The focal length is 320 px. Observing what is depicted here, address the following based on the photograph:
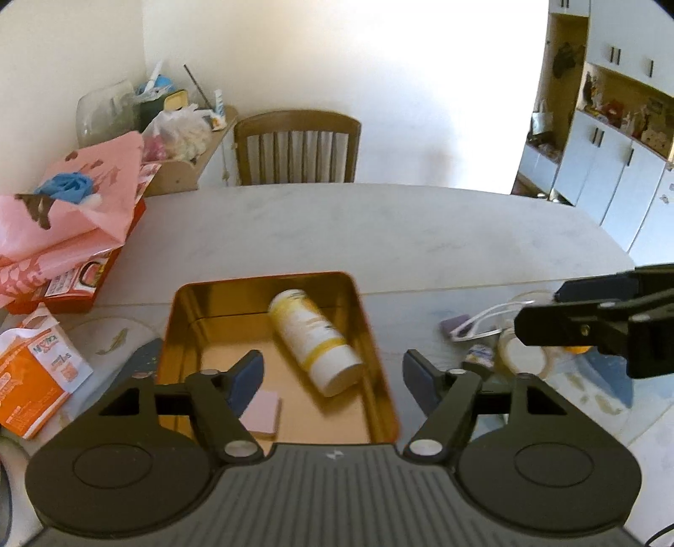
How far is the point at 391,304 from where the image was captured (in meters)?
0.376

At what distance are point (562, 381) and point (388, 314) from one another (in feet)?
0.774

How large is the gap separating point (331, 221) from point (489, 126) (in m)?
1.112

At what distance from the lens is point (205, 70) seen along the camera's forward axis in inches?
34.41

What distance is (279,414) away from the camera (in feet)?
0.872

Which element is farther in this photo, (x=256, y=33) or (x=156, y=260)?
(x=256, y=33)

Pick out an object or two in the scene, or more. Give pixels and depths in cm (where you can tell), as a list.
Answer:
- orange packet (34, 379)
- wooden chair (297, 147): 109.4 cm
- red box (86, 299)
- cluttered shelf (177, 126): 58.3 cm

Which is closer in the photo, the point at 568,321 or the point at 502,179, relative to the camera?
the point at 568,321

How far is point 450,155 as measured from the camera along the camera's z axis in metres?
1.234

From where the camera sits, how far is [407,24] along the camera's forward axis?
84.0 cm

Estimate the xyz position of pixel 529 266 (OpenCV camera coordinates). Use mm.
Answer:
(323, -23, 446)

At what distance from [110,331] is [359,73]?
1111 mm

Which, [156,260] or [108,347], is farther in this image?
[156,260]

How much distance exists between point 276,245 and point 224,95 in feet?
2.826

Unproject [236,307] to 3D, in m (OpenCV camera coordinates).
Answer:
(-0.103, 0.029, 0.326)

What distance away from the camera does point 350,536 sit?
0.121 ft

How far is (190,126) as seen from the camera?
62.4 centimetres

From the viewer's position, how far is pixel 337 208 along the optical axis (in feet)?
1.758
